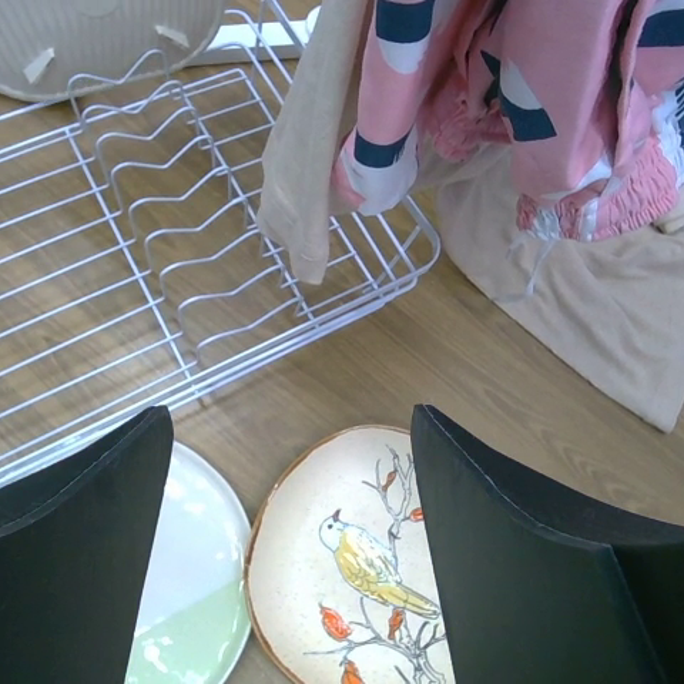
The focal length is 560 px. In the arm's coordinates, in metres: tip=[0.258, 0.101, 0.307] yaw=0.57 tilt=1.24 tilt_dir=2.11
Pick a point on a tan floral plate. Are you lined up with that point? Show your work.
Tan floral plate: at (341, 590)
Where the gripper would land, going straight down: (267, 507)
Error right in the image ≈ 0.054 m
Error up in the image ≈ -0.056 m
Image right, in the arm's axes = (cos(yaw), sin(yaw)) = (cos(0.57), sin(0.57)) = (0.842, 0.540)
Image up, in the arm's axes = (-sin(yaw), cos(yaw)) = (-0.540, 0.842)
Move = error right * image right + error up * image up = 0.054 * (0.842, 0.540) + (-0.056) * (-0.540, 0.842) = (0.076, -0.018) m
New position = tip + move = (0.258, 0.101) + (0.076, -0.018) = (0.334, 0.083) m
Length of the move = sqrt(0.076^2 + (-0.018)^2) = 0.078 m
Lined up (within 0.02 m)? 0.078 >= 0.02, so no
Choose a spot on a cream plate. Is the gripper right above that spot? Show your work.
Cream plate: at (191, 620)
Where the gripper would land, going straight down: (267, 507)
Error right in the image ≈ -0.051 m
Error up in the image ≈ -0.074 m
Image right, in the arm's axes = (cos(yaw), sin(yaw)) = (cos(0.57), sin(0.57)) = (0.842, 0.540)
Image up, in the arm's axes = (-sin(yaw), cos(yaw)) = (-0.540, 0.842)
Move = error right * image right + error up * image up = -0.051 * (0.842, 0.540) + (-0.074) * (-0.540, 0.842) = (-0.003, -0.090) m
New position = tip + move = (0.258, 0.101) + (-0.003, -0.090) = (0.255, 0.011) m
Length of the move = sqrt((-0.003)^2 + (-0.090)^2) = 0.090 m
Lined up (within 0.02 m)? 0.090 >= 0.02, so no
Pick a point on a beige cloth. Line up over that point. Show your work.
Beige cloth: at (616, 305)
Where the gripper would land, going straight down: (267, 507)
Error right in the image ≈ 0.309 m
Error up in the image ≈ 0.174 m
Image right, in the arm's axes = (cos(yaw), sin(yaw)) = (cos(0.57), sin(0.57)) = (0.842, 0.540)
Image up, in the arm's axes = (-sin(yaw), cos(yaw)) = (-0.540, 0.842)
Move = error right * image right + error up * image up = 0.309 * (0.842, 0.540) + 0.174 * (-0.540, 0.842) = (0.166, 0.313) m
New position = tip + move = (0.258, 0.101) + (0.166, 0.313) = (0.424, 0.414) m
Length of the move = sqrt(0.166^2 + 0.313^2) = 0.354 m
Lined up before the move (within 0.02 m)? 0.354 >= 0.02, so no
